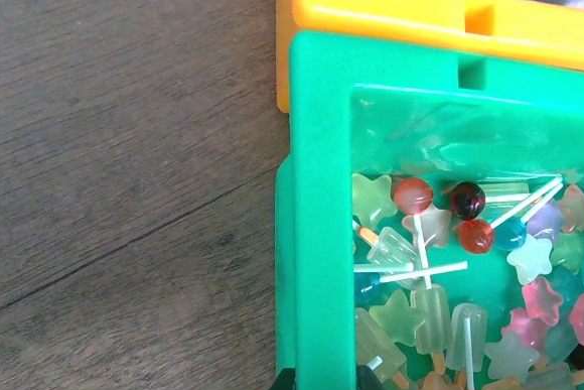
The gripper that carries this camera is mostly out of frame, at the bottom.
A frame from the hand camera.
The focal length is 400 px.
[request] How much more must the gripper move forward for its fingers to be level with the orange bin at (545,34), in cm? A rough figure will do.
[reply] 2
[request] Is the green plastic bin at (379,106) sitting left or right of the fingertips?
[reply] right
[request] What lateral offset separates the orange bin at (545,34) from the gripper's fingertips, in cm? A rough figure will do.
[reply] right 5
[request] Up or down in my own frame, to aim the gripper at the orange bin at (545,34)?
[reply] up
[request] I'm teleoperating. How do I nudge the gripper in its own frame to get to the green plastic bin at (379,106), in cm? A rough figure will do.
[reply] right 1, up 6 and forward 1
